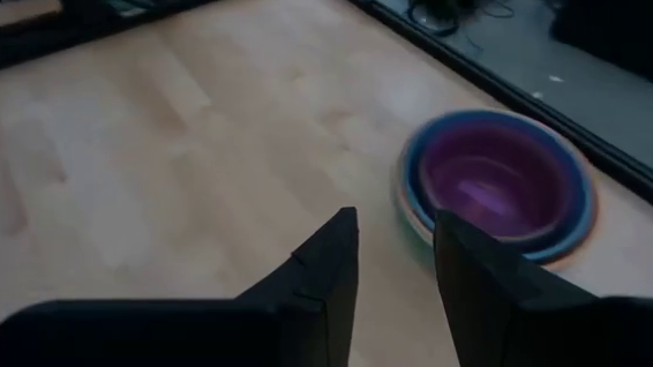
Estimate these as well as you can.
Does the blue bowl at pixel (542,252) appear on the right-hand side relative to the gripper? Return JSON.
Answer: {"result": true}
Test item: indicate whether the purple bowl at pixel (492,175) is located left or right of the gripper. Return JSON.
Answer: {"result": "right"}
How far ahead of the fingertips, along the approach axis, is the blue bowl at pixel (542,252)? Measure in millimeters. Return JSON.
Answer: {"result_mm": 150}
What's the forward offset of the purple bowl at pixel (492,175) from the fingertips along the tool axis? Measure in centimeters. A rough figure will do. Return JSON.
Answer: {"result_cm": 25}
